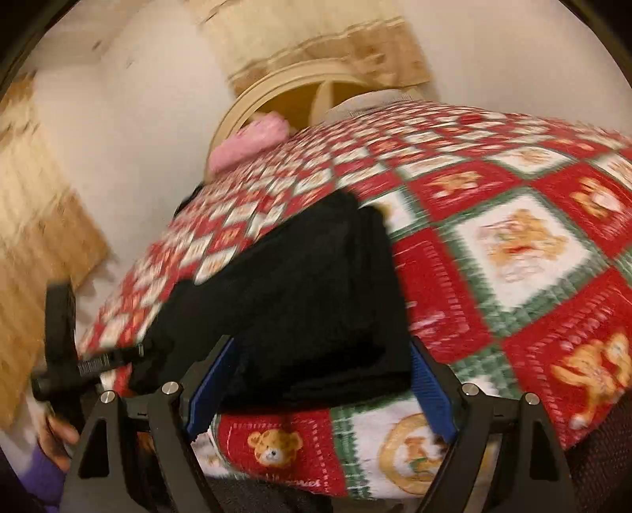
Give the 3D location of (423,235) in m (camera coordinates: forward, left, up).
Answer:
(0.157, -0.073, 0.025)

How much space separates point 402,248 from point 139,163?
8.172ft

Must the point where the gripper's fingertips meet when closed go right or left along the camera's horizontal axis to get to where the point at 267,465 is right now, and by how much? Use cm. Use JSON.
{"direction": "left", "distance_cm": 3.2}

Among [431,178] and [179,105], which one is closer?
[431,178]

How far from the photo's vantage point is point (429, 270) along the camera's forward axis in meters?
0.136

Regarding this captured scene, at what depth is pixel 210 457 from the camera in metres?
0.124

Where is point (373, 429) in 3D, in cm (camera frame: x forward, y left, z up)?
(9.9, -2.7, -7.8)

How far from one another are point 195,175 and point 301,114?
1.083 meters

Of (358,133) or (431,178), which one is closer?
(431,178)

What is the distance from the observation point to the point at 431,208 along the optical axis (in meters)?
0.172

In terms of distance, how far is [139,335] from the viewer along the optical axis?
307 millimetres

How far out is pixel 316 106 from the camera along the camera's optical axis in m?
1.497

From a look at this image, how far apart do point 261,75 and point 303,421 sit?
204.3cm

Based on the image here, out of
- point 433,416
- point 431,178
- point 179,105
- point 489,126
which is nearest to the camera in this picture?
point 433,416

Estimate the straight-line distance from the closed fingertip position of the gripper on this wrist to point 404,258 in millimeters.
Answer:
75

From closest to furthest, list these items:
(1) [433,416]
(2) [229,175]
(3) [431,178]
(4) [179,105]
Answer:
(1) [433,416], (3) [431,178], (2) [229,175], (4) [179,105]

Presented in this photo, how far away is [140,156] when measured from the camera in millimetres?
1653

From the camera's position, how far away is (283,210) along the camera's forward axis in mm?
416

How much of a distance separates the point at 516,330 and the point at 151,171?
8.550 ft

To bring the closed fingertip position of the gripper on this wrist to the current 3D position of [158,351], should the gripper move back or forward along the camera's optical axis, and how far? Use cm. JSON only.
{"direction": "forward", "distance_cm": 5.7}

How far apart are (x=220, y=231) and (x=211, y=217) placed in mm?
147

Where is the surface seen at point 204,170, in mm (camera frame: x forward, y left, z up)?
(1840, 1014, 892)

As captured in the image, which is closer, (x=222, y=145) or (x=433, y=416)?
(x=433, y=416)

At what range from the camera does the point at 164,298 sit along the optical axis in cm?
36.8

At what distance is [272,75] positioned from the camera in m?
1.343

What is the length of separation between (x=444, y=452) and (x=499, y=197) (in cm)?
17.0

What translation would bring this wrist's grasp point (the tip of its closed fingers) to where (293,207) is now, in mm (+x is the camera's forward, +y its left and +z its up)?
(274, 45, 146)
